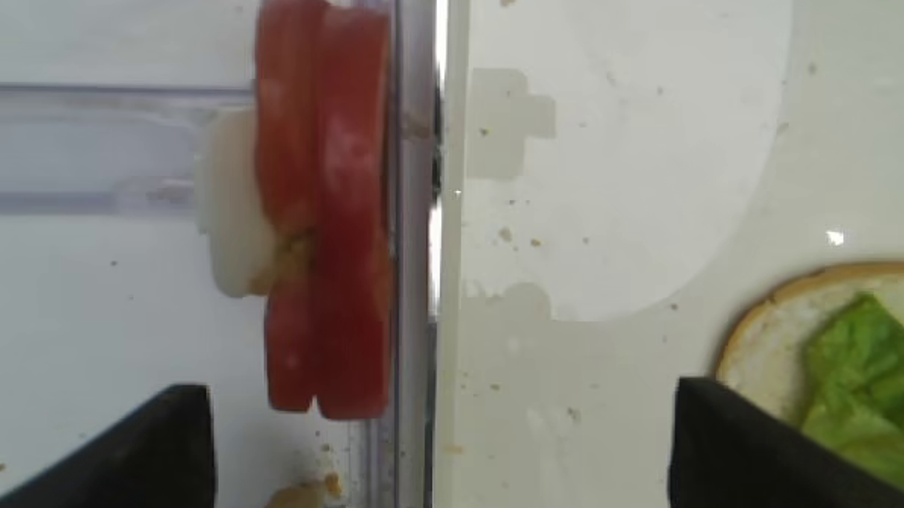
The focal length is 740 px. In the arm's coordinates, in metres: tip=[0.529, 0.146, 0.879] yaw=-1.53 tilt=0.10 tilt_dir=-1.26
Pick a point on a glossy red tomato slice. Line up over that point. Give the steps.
Glossy red tomato slice: at (290, 358)
Spot straight below the gripper: (406, 245)
Gap right in the image ≈ -0.028 m
Gap up in the image ≈ -0.007 m
Image right, in the arm's axes = (cos(yaw), sin(yaw)) = (cos(-1.53), sin(-1.53)) = (0.041, -0.999)
Image up, in the arm's axes = (-sin(yaw), cos(yaw)) = (0.999, 0.041)
Move = gap right × image right + gap up × image up = -0.028 × (0.041, -0.999) + (-0.007) × (0.999, 0.041) = (-0.008, 0.028) m
Goal = tip + move = (0.529, 0.146) + (-0.008, 0.028) = (0.521, 0.174) m
Length of the move = √((-0.008)² + 0.028²) = 0.029 m
Lined up before the move (within 0.02 m)? 0.029 ≥ 0.02, so no
